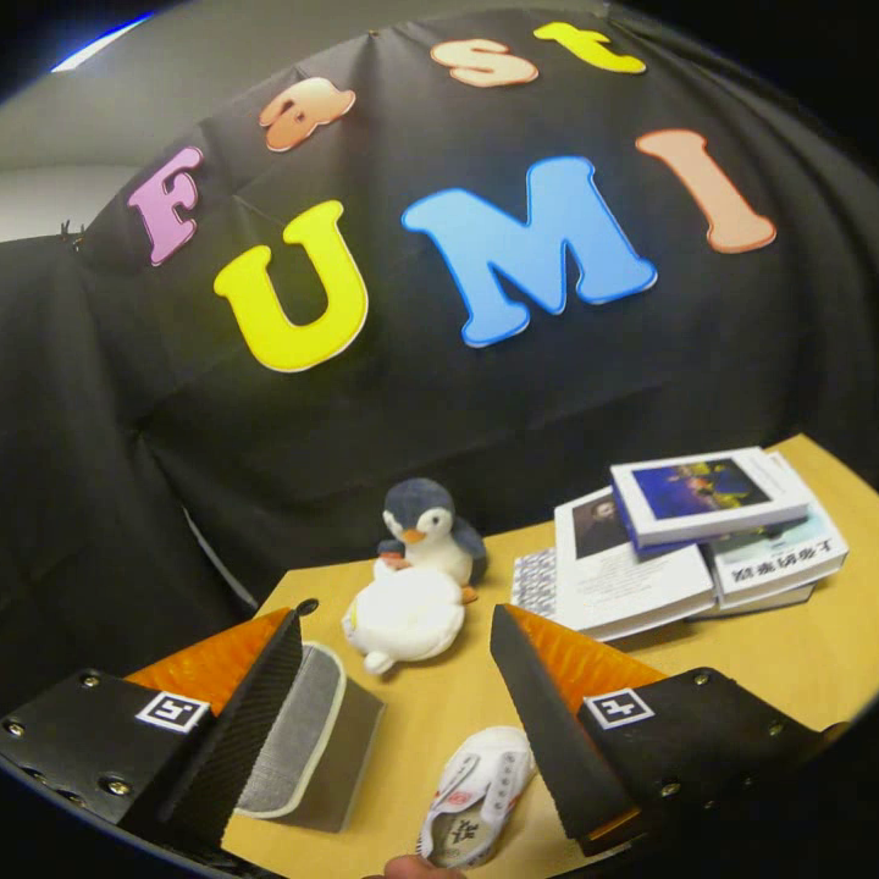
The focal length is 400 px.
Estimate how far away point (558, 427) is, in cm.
62.9
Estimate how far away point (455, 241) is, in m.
0.556
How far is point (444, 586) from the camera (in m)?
0.490
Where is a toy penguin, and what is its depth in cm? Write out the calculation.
Pixel: (434, 541)
Edges: (384, 522), (485, 552)
Span in the image = sqrt((485 - 384)**2 + (552 - 522)**2) = 105 px
Real span ~ 14.9 cm
Distance = focal length * real span / span in the image = 400 * 14.9 / 105 = 56.8 cm
